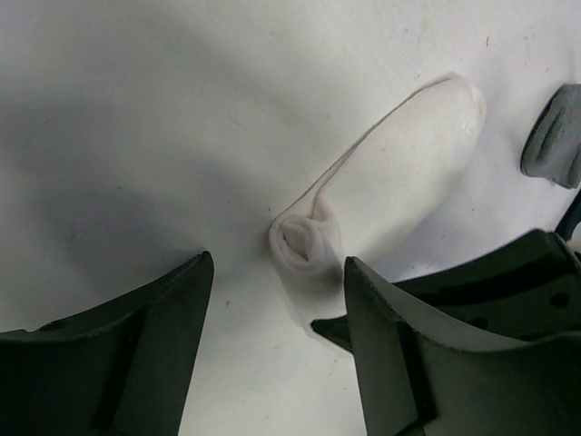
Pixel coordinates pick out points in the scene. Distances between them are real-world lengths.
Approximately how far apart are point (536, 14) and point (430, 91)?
4.20 inches

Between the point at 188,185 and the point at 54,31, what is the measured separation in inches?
2.31

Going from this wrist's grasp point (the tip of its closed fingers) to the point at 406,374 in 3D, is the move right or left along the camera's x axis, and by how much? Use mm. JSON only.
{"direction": "right", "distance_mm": 30}

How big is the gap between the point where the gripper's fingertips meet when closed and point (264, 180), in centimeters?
3.5

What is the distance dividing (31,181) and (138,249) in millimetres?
41

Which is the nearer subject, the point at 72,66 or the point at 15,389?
the point at 15,389

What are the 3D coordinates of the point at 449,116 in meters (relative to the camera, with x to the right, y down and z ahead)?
(0.091, -0.059, 0.200)

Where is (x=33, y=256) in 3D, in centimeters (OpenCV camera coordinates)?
(-7.9, 1.1, 10.8)

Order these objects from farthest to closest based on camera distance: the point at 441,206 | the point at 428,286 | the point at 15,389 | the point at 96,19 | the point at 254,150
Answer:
the point at 441,206 → the point at 428,286 → the point at 254,150 → the point at 96,19 → the point at 15,389

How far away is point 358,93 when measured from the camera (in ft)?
0.526

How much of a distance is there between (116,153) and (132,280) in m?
0.049

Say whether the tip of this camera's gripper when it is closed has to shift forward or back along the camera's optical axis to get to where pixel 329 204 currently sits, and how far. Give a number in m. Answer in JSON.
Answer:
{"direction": "forward", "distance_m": 0.027}

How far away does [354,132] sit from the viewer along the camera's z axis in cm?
17.1

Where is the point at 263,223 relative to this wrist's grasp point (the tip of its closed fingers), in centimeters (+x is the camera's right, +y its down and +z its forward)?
(-0.6, -1.6, 1.2)

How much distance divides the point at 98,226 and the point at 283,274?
0.087 metres

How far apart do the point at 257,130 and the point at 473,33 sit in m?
0.143

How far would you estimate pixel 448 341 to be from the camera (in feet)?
0.216

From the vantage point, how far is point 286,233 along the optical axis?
0.543 feet

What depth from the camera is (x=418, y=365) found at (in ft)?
0.218

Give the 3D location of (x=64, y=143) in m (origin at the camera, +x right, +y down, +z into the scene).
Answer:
(-0.064, -0.022, 0.100)

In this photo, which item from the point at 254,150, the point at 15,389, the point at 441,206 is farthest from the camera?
the point at 441,206

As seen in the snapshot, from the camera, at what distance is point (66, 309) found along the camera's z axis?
4.82 inches

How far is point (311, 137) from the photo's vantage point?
0.156 m

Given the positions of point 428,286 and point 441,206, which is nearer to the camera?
point 428,286

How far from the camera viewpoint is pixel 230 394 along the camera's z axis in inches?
8.16

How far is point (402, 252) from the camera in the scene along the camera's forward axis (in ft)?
0.848

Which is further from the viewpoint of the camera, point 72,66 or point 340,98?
point 340,98
